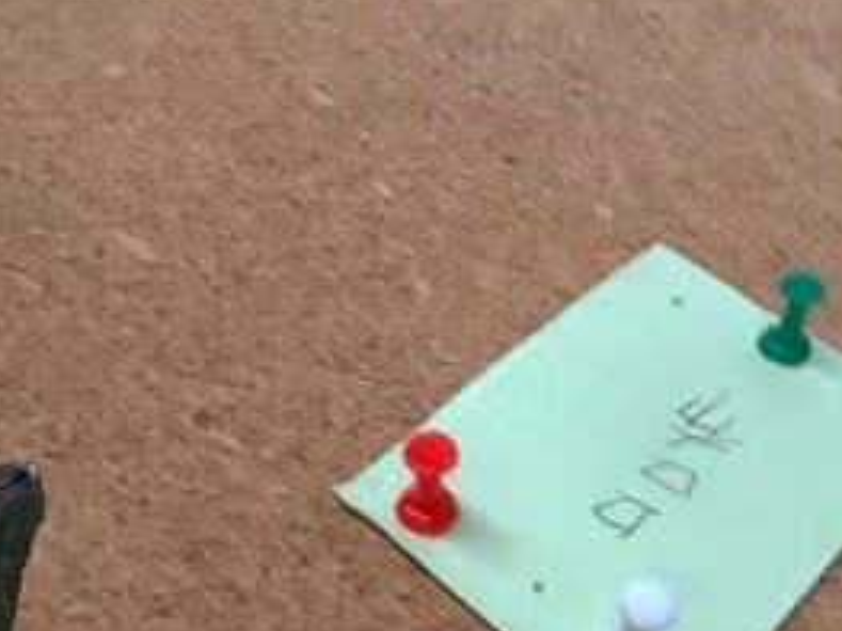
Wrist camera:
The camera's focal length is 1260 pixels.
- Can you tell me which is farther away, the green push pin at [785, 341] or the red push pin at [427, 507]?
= green push pin
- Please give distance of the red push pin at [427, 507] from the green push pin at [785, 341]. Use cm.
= 6.3
